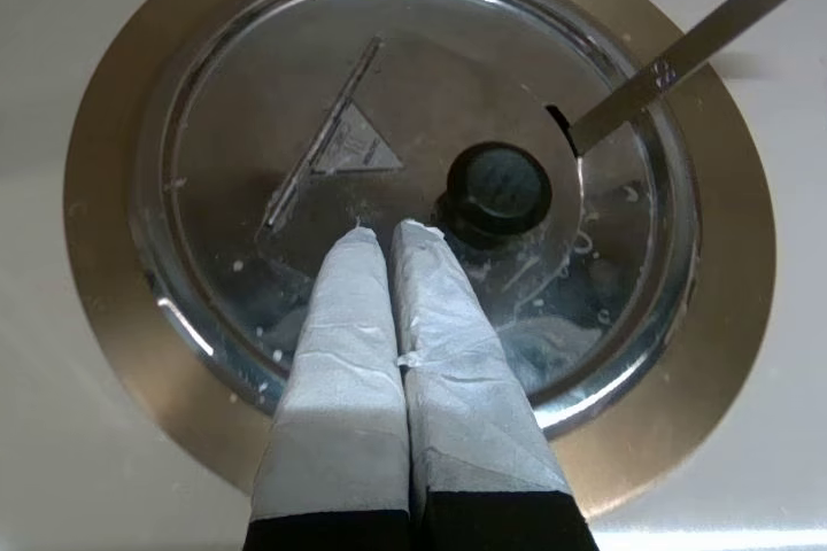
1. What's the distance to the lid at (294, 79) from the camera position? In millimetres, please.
I'd say 348 mm.
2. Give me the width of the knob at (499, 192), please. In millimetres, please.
roughly 48 mm
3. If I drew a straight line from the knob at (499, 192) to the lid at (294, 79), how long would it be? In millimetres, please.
Just about 111 mm.
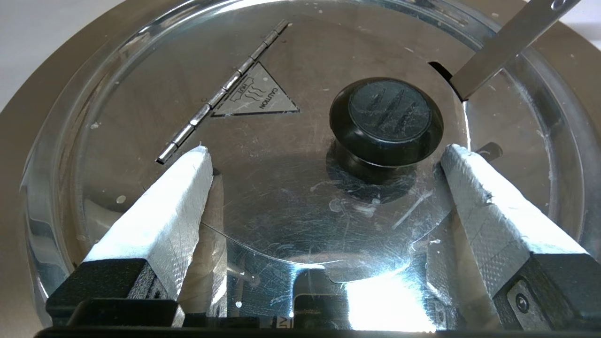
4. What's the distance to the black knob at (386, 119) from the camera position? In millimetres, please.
I'd say 115 mm.
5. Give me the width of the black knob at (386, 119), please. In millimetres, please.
roughly 43 mm
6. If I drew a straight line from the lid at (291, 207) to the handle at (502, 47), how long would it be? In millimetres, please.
Just about 121 mm.
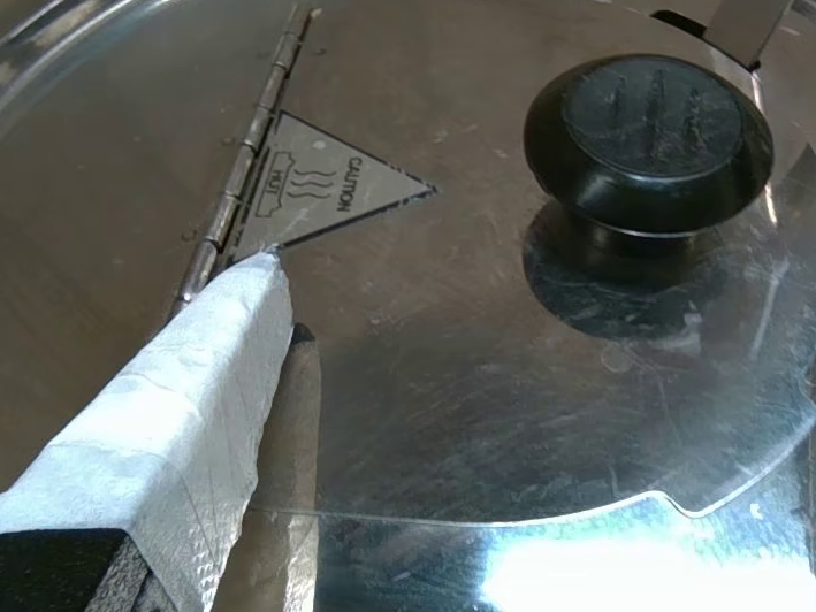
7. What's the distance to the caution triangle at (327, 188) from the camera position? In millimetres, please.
I'd say 153 mm.
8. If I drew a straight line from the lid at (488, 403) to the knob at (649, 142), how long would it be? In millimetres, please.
Just about 52 mm.
